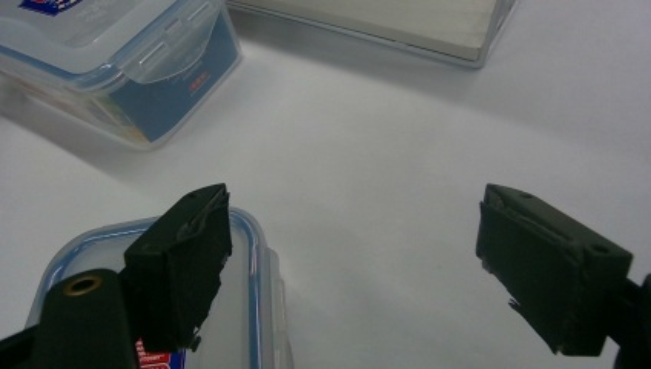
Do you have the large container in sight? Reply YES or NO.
YES
